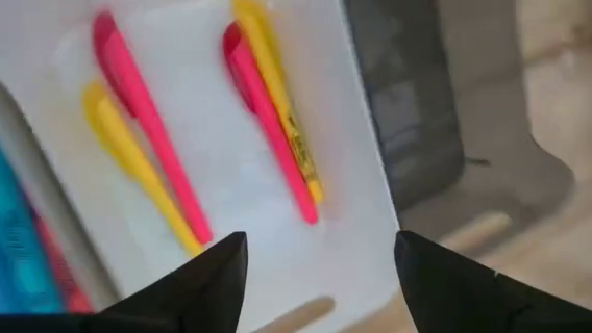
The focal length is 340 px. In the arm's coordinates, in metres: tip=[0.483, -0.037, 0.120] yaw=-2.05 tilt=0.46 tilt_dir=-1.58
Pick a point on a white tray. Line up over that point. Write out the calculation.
White tray: at (345, 198)
Spot straight below the gripper: (236, 196)
Gap right in the picture ~ 0.057 m
Gap up in the picture ~ 0.001 m
Picture right, in the arm's axes = (cos(yaw), sin(yaw)) = (cos(-2.05), sin(-2.05)) = (-0.461, -0.887)
Picture up, in the arm's axes = (-sin(yaw), cos(yaw)) = (0.887, -0.461)
Move = gap right * picture right + gap up * picture up = 0.057 * (-0.461, -0.887) + 0.001 * (0.887, -0.461) = (-0.025, -0.051) m
Goal = tip + move = (0.483, -0.037) + (-0.025, -0.051) = (0.458, -0.088) m
Length of the move = sqrt((-0.025)**2 + (-0.051)**2) = 0.057 m
Already lined up (within 0.02 m)? 0.057 >= 0.02, so no
